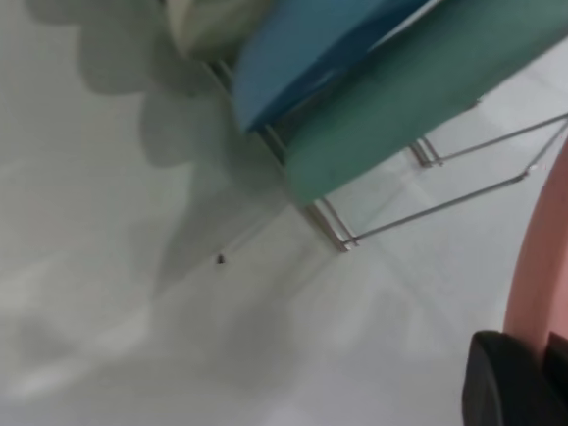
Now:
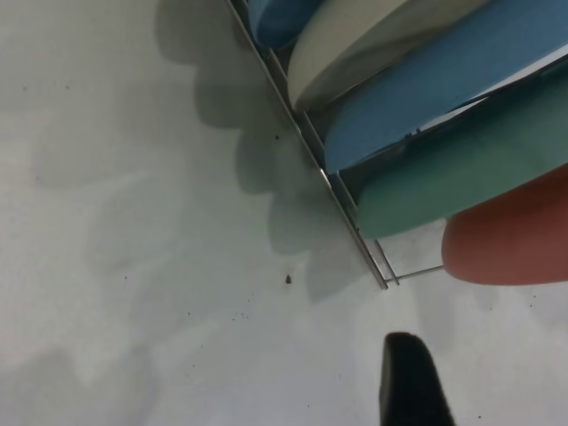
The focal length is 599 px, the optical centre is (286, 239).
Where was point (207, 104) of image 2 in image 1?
[96, 69]
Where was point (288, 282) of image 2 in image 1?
[221, 262]
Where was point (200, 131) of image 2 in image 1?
[90, 102]
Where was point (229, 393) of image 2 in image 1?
[158, 398]
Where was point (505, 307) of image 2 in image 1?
[495, 250]
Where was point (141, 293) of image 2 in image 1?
[34, 304]
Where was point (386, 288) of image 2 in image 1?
[345, 250]
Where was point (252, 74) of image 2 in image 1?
[151, 24]
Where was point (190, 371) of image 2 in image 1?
[107, 382]
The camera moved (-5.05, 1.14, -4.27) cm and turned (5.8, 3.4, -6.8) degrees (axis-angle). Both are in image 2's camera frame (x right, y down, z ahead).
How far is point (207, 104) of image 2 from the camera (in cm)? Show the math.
Same point in image 1: (96, 69)
Lens distortion: small
Without the rotation = (96, 69) rotated by (-5.8, -3.4, 6.8) degrees = (79, 107)
Disparity in x = 79 - 207 = -128 px
Pixels from centre = 79 - 286 = -207 px
Depth = (focal length * move right - pixels from centre * move ahead) / disparity = (599 * (-5.05) - (-207) * (-4.27)) / (-128) = (-3024.95 - 883.89) / (-128) = -3908.84 / (-128) = 30.5 cm
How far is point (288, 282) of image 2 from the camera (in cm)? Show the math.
Same point in image 1: (221, 262)
Lens distortion: small
Without the rotation = (221, 262) rotated by (-5.8, -3.4, 6.8) degrees = (178, 313)
Disparity in x = 178 - 288 = -110 px
Pixels from centre = 178 - 286 = -108 px
Depth = (focal length * move right - pixels from centre * move ahead) / disparity = (599 * (-5.05) - (-108) * (-4.27)) / (-110) = (-3024.95 - 461.16) / (-110) = -3486.11 / (-110) = 31.7 cm
